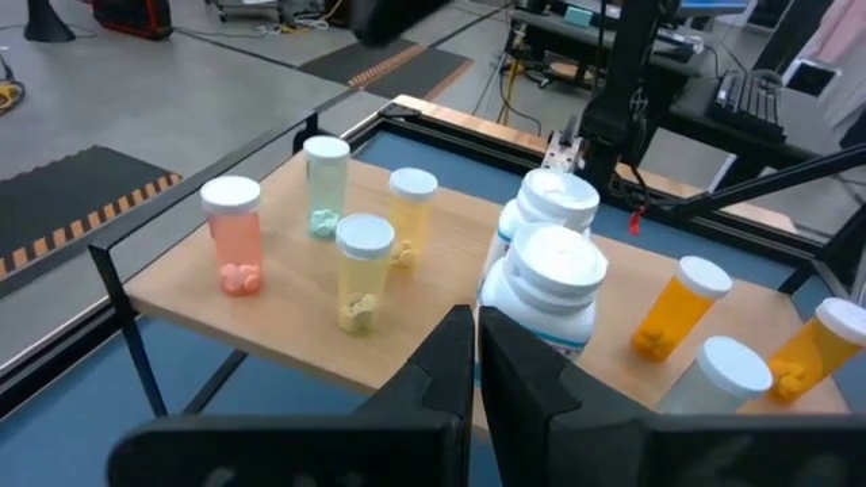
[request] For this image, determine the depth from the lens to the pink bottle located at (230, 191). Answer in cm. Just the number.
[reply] 20.5
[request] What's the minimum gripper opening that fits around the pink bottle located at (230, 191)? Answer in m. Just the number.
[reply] 0.022
